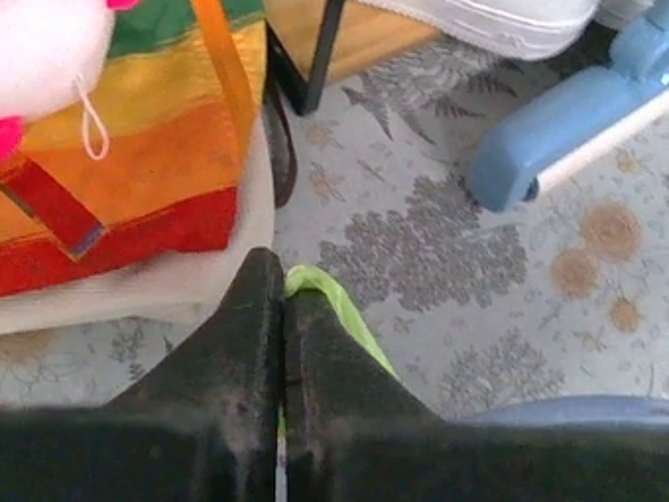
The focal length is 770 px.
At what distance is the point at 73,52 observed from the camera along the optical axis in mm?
391

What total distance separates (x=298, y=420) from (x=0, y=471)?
0.155ft

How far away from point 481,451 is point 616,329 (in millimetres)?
479

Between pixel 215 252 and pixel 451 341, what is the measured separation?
152 mm

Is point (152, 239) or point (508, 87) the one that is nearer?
point (152, 239)

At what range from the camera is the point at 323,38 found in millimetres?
413

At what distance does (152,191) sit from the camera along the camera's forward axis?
40.7 cm

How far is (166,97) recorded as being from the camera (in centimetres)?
43.9

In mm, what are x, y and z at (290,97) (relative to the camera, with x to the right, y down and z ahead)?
(-29, -101, 495)

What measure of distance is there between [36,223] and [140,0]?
155mm

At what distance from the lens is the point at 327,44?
419 mm

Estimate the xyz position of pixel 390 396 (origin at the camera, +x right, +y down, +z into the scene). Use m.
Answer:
(0.006, 0.016, 0.086)

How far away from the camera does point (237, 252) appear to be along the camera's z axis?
16.72 inches

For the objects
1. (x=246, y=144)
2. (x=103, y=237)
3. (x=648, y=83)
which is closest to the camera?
(x=103, y=237)

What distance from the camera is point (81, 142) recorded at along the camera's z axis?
419 millimetres

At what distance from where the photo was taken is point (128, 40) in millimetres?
455

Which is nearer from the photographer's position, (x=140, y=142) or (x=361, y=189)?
(x=140, y=142)

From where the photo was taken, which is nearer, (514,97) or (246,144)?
(246,144)

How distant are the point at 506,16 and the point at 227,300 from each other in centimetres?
38.9

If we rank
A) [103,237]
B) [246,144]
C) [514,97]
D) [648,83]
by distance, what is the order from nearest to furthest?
[103,237] → [246,144] → [648,83] → [514,97]

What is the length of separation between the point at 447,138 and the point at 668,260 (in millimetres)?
161

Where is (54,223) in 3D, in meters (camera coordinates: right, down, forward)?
(-0.149, -0.015, 0.398)

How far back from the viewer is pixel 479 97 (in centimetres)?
52.4
